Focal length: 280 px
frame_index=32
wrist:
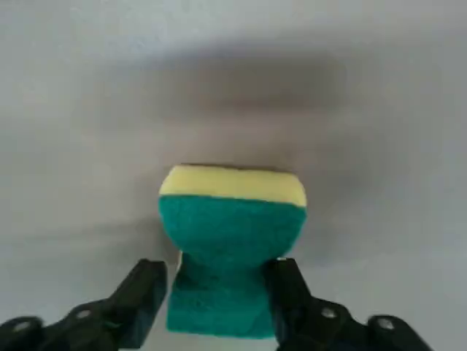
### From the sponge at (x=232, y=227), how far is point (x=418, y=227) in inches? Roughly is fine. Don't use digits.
four inches

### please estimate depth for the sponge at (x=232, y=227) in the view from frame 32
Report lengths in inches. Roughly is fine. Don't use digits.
five inches

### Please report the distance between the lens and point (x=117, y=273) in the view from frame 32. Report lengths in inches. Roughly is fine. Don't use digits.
seven inches

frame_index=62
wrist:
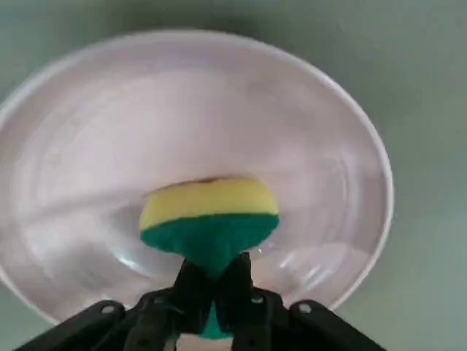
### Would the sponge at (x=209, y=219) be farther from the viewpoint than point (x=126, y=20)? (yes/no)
yes

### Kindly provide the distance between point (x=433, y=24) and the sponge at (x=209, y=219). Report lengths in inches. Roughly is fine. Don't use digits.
five inches

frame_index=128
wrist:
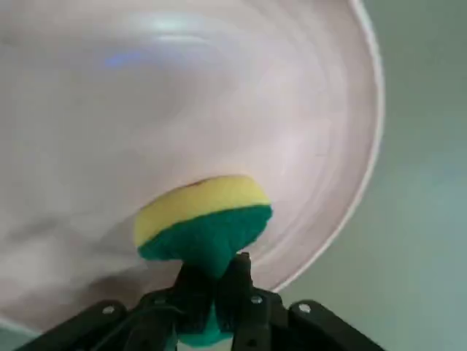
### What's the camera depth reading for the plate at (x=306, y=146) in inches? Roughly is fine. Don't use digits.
six inches

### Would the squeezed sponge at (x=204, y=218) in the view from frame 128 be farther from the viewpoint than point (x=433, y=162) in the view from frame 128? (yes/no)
no

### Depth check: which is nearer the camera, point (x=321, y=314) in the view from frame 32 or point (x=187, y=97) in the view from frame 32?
point (x=321, y=314) in the view from frame 32

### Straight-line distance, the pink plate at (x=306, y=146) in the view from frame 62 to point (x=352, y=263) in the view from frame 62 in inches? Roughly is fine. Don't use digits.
three inches

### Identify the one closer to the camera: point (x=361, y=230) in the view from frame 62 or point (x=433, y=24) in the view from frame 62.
point (x=433, y=24) in the view from frame 62

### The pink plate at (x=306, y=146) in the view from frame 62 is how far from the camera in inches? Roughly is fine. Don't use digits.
five inches

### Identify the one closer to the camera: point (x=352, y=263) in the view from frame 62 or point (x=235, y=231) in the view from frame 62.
point (x=235, y=231) in the view from frame 62

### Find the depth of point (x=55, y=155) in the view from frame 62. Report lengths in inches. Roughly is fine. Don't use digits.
five inches

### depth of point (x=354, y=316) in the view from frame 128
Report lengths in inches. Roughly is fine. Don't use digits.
eleven inches

